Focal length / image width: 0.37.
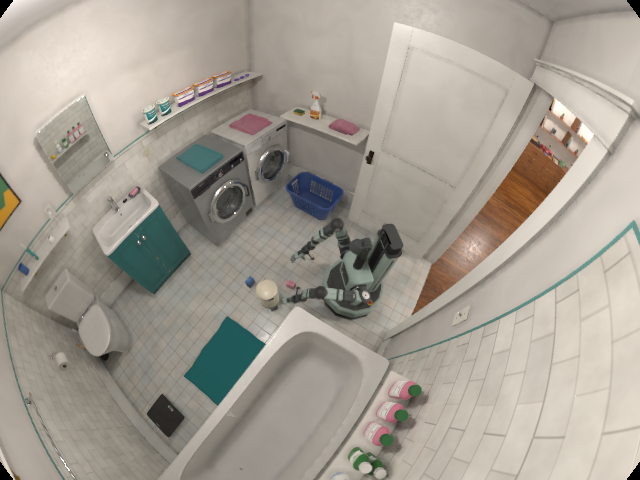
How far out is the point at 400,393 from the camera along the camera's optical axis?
664 millimetres

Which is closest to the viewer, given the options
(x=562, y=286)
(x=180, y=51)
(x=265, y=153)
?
(x=562, y=286)

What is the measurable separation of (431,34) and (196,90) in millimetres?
1792

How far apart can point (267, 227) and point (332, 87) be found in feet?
5.07

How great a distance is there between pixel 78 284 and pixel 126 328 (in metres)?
0.70

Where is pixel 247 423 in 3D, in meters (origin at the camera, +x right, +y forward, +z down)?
(-0.540, 1.314, 1.366)

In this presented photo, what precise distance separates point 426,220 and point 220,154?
1898 millimetres

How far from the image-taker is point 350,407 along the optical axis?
1.14 meters

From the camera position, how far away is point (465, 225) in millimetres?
1780

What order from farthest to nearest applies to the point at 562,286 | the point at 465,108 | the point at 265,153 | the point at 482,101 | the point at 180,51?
the point at 265,153 > the point at 180,51 > the point at 465,108 > the point at 482,101 > the point at 562,286

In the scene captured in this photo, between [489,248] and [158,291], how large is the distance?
393.5cm

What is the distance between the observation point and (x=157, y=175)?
5.791 ft

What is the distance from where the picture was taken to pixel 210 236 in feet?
7.00

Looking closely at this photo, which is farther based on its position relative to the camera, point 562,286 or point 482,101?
point 482,101

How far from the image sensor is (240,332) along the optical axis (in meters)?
1.83

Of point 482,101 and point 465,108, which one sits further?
point 465,108

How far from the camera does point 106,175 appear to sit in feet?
4.18

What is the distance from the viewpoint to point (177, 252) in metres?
1.95

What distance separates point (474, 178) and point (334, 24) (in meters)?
1.60

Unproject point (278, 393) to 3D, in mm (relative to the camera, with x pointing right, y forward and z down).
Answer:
(-311, 1480, 1150)

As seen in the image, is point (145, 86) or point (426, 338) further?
point (145, 86)

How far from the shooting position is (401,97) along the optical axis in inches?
52.27

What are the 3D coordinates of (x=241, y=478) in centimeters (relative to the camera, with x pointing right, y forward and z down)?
(-58.7, 102.8, 178.5)
